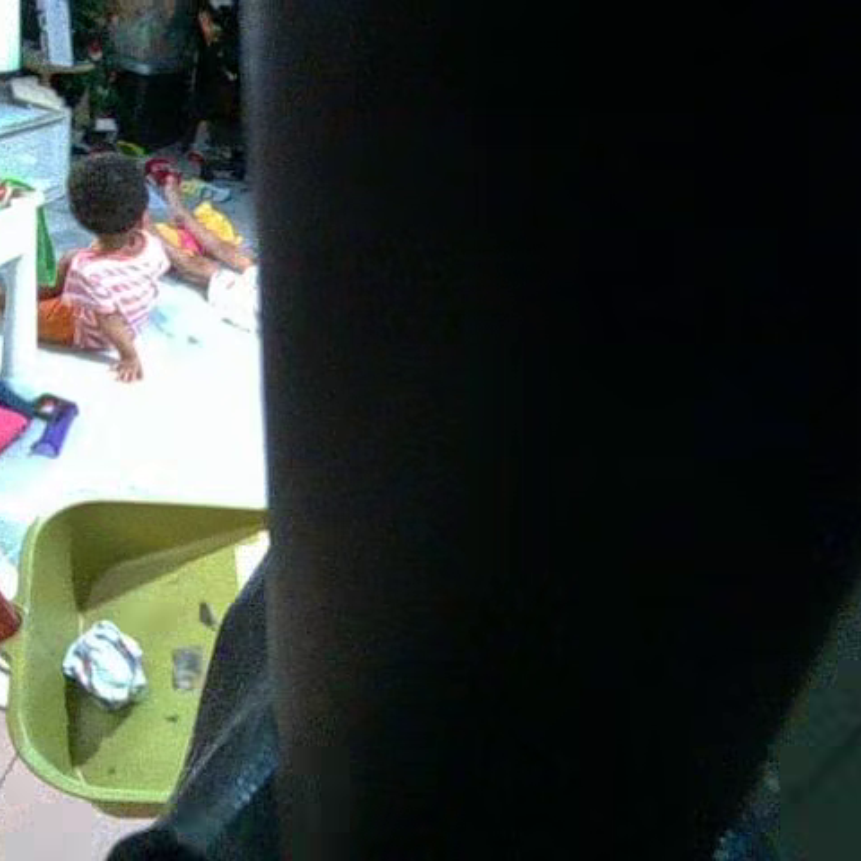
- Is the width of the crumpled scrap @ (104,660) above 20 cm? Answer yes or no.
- no
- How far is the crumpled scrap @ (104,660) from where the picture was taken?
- 20.5 in
